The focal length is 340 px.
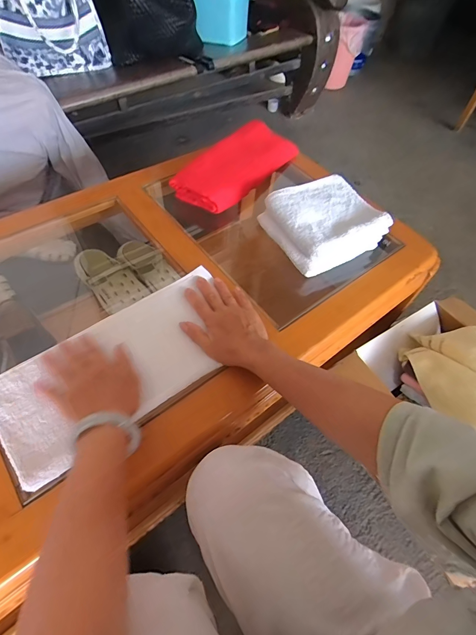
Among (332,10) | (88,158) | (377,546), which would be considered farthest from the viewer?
(332,10)

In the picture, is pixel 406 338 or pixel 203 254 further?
pixel 406 338

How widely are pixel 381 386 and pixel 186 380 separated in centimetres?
39.1

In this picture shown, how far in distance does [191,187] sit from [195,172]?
1.19 inches

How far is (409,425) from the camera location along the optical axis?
1.063ft

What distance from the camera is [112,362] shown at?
428 millimetres

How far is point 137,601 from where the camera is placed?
0.29 meters

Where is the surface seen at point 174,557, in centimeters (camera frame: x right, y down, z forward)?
(-12.4, 46.6, 65.6)

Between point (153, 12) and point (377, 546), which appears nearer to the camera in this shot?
point (377, 546)

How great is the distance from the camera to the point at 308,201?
2.093ft

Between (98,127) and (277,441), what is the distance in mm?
1169

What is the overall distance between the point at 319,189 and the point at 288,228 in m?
0.13

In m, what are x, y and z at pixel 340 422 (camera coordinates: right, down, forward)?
(0.118, 0.121, 0.388)

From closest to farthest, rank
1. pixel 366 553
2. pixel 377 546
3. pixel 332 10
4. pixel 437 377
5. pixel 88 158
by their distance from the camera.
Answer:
pixel 366 553, pixel 437 377, pixel 377 546, pixel 88 158, pixel 332 10

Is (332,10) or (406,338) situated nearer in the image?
(406,338)

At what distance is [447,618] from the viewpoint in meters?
0.23

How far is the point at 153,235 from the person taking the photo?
65.0cm

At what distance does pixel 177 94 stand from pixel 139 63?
175 mm

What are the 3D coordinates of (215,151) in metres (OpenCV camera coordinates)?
(-0.047, -0.351, 0.715)

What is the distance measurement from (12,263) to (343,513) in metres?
1.15

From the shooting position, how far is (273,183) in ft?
3.28

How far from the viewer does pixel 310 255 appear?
0.59 metres

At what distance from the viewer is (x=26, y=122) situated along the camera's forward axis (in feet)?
2.78
